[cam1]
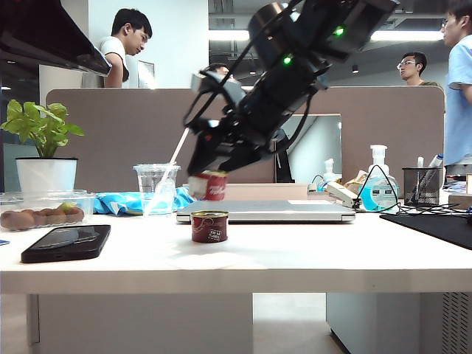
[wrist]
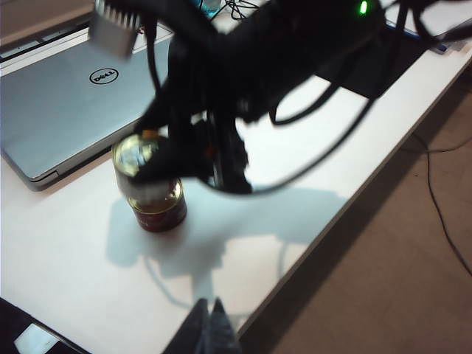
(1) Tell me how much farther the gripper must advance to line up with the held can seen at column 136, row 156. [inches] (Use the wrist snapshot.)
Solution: 7.2
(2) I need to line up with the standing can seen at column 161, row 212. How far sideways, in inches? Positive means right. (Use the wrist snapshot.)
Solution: -2.7
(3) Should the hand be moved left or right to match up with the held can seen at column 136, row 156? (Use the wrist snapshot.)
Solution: left
